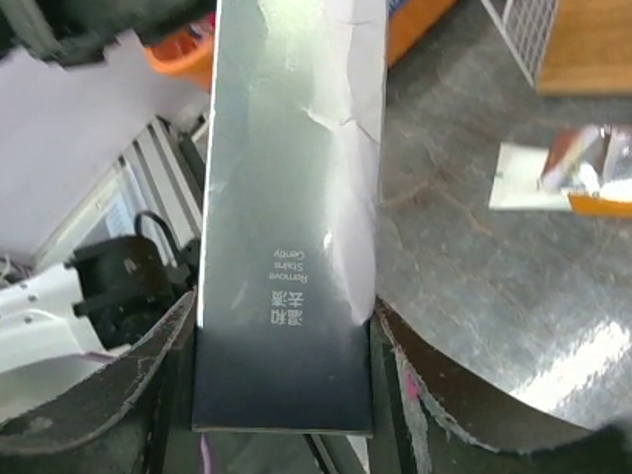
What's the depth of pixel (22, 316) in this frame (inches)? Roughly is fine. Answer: 18
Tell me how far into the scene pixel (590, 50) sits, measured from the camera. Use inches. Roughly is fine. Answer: 17
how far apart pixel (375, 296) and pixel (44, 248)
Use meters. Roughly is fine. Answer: 0.80
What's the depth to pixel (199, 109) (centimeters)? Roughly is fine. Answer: 76
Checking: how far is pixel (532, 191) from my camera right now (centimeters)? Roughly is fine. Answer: 43
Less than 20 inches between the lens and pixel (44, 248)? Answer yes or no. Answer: no
